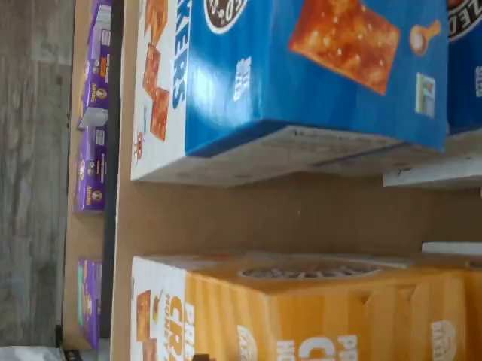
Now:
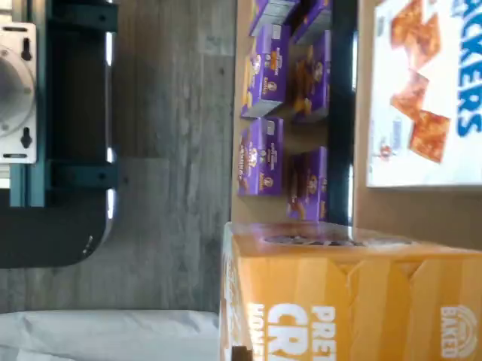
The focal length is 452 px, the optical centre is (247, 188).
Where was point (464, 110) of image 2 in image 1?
[176, 80]
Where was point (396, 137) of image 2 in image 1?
[144, 121]
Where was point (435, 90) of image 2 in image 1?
[163, 64]
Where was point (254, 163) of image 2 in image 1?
[82, 176]
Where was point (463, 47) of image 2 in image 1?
[178, 13]
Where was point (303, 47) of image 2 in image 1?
hidden
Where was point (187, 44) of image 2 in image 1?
[18, 50]
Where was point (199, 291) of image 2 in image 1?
[29, 324]
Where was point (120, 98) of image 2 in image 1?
out of view
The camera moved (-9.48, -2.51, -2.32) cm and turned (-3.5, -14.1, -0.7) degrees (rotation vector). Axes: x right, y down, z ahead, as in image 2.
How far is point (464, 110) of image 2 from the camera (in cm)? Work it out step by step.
In image 1: (176, 80)
Lens distortion: small
Without the rotation = (176, 80) rotated by (3.5, 14.1, 0.7) degrees = (289, 51)
Parallax in x = 289 - 464 = -175 px
Pixels from centre = 289 - 247 = 42 px
Depth = (focal length * move right - pixels from centre * move ahead) / parallax = (452 * (-9.48) - 42 * (-2.32)) / (-175) = (-4284.96 - (-97.44)) / (-175) = -4187.52 / (-175) = 23.9 cm
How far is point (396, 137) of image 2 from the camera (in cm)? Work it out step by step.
In image 1: (144, 121)
Lens distortion: small
Without the rotation = (144, 121) rotated by (3.5, 14.1, 0.7) degrees = (257, 94)
Parallax in x = 257 - 396 = -139 px
Pixels from centre = 257 - 247 = 10 px
Depth = (focal length * move right - pixels from centre * move ahead) / parallax = (452 * (-9.48) - 10 * (-2.32)) / (-139) = (-4284.96 - (-23.2)) / (-139) = -4261.76 / (-139) = 30.7 cm
